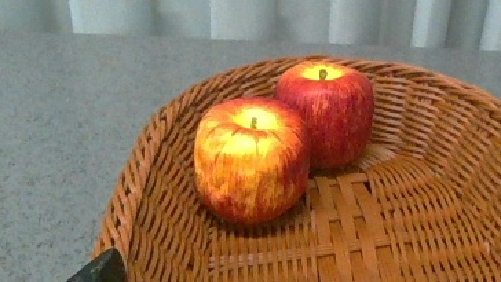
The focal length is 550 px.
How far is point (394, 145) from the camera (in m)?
0.409
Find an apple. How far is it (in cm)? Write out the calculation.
Position in the image: (332, 95)
Edge pixels: (306, 60), (358, 156)
Size in pixels = √((358 - 306)² + (156 - 60)²) = 109 px
Real size ≈ 7.4 cm
Distance from the camera = focal length × real size / size in pixels = 550 × 7.4 / 109 = 37.3 cm
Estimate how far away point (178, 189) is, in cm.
31.5
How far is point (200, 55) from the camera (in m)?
0.603
